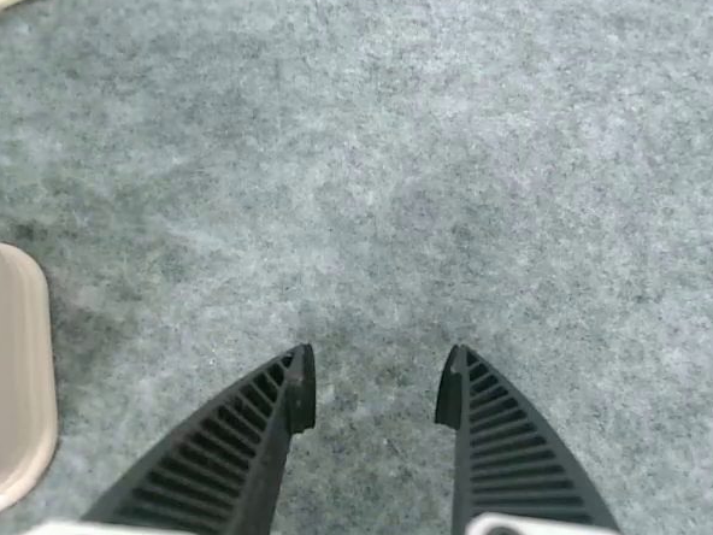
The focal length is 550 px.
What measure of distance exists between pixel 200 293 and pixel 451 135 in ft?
0.33

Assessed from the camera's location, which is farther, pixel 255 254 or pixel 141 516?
pixel 255 254

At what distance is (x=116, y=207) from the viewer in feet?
0.54

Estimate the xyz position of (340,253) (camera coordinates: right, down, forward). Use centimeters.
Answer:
(-0.5, -0.4, 16.9)

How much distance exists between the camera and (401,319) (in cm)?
16.4

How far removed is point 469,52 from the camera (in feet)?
0.69

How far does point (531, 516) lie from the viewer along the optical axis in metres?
0.08

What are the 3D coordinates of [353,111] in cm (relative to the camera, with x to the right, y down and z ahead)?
(-0.1, -5.4, 19.0)

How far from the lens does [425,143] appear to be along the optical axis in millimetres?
189

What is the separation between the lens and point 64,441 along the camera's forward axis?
13.8 cm

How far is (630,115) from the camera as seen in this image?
207 mm

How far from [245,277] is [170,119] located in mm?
61

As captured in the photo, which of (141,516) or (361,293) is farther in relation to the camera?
(361,293)

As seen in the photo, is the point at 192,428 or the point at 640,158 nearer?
the point at 192,428

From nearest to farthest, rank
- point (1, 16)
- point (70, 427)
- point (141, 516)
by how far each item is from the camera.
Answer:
point (141, 516) < point (70, 427) < point (1, 16)

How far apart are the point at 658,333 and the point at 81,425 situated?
0.17m

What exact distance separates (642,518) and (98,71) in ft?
0.70

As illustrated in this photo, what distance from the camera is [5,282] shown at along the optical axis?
0.14m

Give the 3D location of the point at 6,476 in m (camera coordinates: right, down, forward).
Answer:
(-0.082, 0.049, 0.126)

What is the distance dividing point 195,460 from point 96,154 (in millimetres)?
118

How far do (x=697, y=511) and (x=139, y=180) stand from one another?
19.0cm

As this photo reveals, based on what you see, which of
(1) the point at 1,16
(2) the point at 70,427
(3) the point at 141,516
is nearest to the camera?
(3) the point at 141,516

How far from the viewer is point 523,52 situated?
0.697ft
